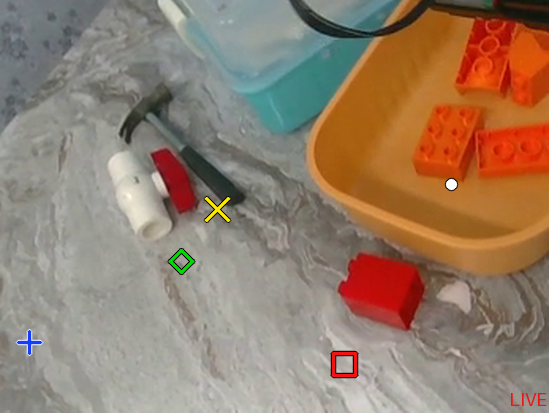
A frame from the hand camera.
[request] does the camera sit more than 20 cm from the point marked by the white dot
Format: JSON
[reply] {"estimate": true}
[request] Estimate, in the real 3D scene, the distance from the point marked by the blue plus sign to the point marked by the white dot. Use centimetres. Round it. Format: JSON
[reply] {"estimate_cm": 36}
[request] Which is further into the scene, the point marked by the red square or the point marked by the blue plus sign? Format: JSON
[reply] {"estimate": "point marked by the blue plus sign"}
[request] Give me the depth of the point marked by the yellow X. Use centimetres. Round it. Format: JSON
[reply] {"estimate_cm": 50}
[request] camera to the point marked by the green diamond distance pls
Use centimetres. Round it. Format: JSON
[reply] {"estimate_cm": 49}
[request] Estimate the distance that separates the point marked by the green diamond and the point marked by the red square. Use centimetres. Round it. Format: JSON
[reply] {"estimate_cm": 16}
